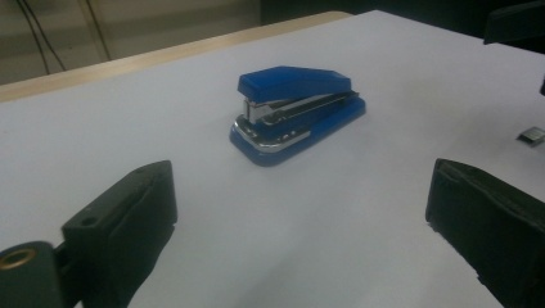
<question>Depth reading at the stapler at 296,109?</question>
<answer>Around 23.3 centimetres.</answer>
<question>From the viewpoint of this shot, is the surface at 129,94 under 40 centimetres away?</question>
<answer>Yes.</answer>
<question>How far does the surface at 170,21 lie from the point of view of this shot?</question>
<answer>Around 137.7 centimetres.</answer>
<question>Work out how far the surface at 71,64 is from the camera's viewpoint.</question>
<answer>Around 118.6 centimetres.</answer>
